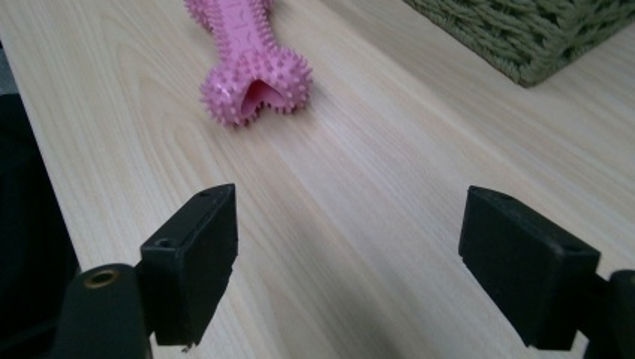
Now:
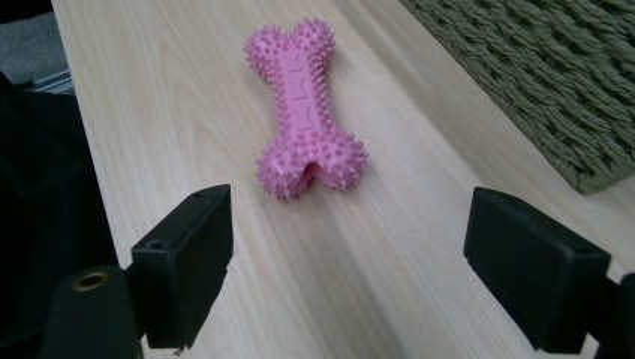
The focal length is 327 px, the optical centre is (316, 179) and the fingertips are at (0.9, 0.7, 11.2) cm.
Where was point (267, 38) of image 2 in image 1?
out of view
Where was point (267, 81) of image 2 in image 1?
[209, 27]
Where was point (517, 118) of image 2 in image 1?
[456, 31]
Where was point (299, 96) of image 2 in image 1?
[238, 24]
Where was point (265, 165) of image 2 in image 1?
[208, 85]
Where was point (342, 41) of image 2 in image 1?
out of view
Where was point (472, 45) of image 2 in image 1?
out of view
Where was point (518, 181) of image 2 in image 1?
[467, 86]
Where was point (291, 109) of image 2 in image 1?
[231, 37]
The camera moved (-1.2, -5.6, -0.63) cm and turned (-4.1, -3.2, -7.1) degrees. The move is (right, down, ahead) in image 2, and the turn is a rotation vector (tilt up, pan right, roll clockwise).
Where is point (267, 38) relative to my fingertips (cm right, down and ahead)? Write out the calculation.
In image 1: out of view, so can't triangulate
Depth ~ 20.3 cm
Right of the camera = (x - centre x) * depth / focal length = (267 - 316) * 20.3 / 327 = -3.0 cm
Down from the camera = (y - centre y) * depth / focal length = (38 - 179) * 20.3 / 327 = -8.8 cm
Offset = (right, down, depth) - fingertips = (-3.0, -8.8, 20.3) - (0.9, 0.7, 11.2) = (-3.9, -9.5, 9.1) cm
Between the fingers? no
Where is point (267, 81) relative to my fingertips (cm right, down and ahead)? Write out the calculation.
In image 1: (209, 27)
Lens distortion: small
Corrected for the turn = (209, 27) rotated by (4.1, 3.2, 7.1) degrees = (247, -11)
Disparity in y = -11 - 81 = -92 px
Pixels from centre = -11 - 179 = -190 px
Depth = (focal length * move down - pixels from centre * move ahead) / disparity = (327 * (-5.6) - (-190) * (-0.63)) / (-92) = (-1831.2 - 119.7) / (-92) = -1950.9 / (-92) = 21.2 cm
Right of the camera = (x - centre x) * depth / focal length = (267 - 316) * 21.2 / 327 = -3.2 cm
Down from the camera = (y - centre y) * depth / focal length = (81 - 179) * 21.2 / 327 = -6.4 cm
Offset = (right, down, depth) - fingertips = (-3.2, -6.4, 21.2) - (0.9, 0.7, 11.2) = (-4.1, -7.1, 10.0) cm
Between the fingers? no
